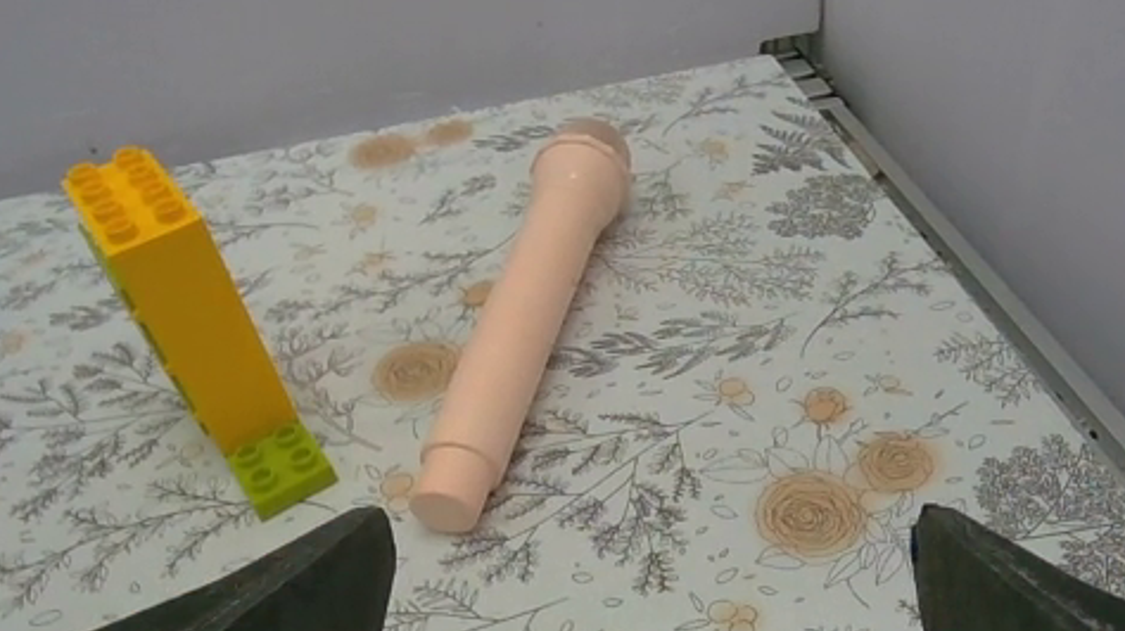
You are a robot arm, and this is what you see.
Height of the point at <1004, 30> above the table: 8 cm
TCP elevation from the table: 15 cm
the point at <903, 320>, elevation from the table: 0 cm
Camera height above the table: 27 cm
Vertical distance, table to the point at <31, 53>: 7 cm
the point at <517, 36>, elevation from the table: 3 cm
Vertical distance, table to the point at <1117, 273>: 2 cm
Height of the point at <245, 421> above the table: 2 cm
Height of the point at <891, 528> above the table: 0 cm
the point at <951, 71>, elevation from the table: 5 cm
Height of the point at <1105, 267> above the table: 2 cm
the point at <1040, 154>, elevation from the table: 4 cm
